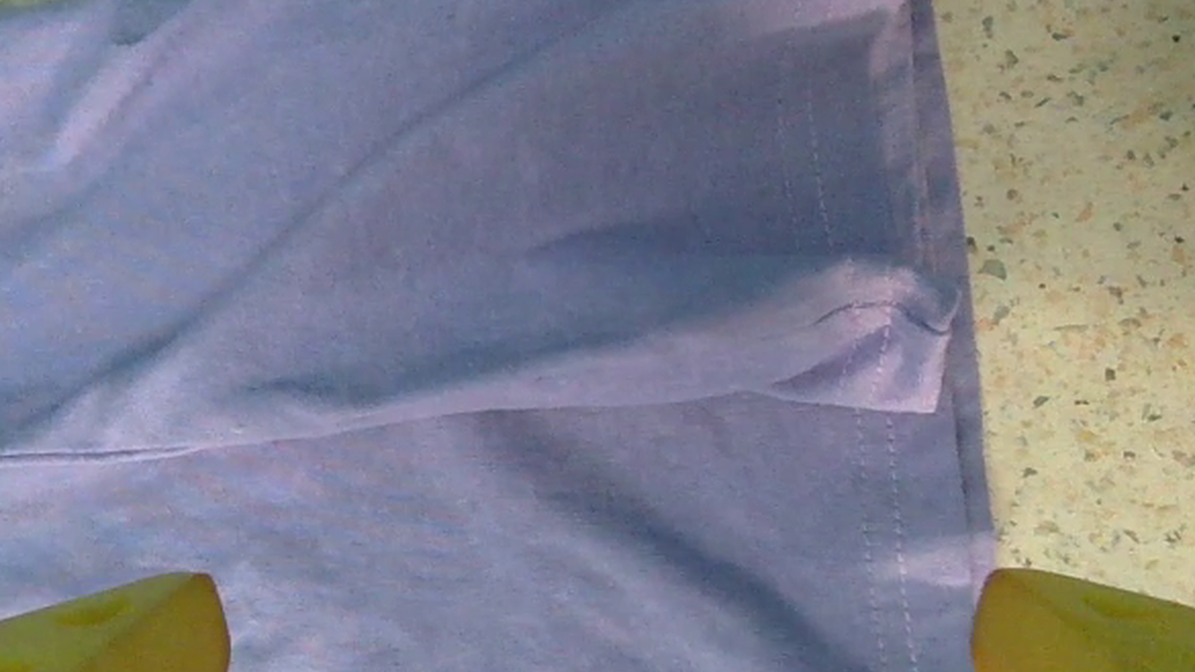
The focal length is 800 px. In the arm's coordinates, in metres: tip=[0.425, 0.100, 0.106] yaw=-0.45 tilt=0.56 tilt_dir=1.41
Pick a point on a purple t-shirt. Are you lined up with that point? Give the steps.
Purple t-shirt: pixel (544, 227)
Spot straight below the gripper: (665, 497)
Error right in the picture ≈ -0.027 m
Error up in the picture ≈ 0.063 m
Picture right, in the arm's axes = (cos(yaw), sin(yaw)) = (cos(-0.45), sin(-0.45)) = (0.900, -0.435)
Picture up, in the arm's axes = (-sin(yaw), cos(yaw)) = (0.435, 0.900)
Move = error right · picture right + error up · picture up = -0.027 · (0.900, -0.435) + 0.063 · (0.435, 0.900) = (0.003, 0.068) m
Target = tip + move = (0.425, 0.100) + (0.003, 0.068) = (0.428, 0.168) m
Length of the move = √(0.003² + 0.068²) = 0.068 m
Lined up (within 0.02 m)? 0.068 ≥ 0.02, so no
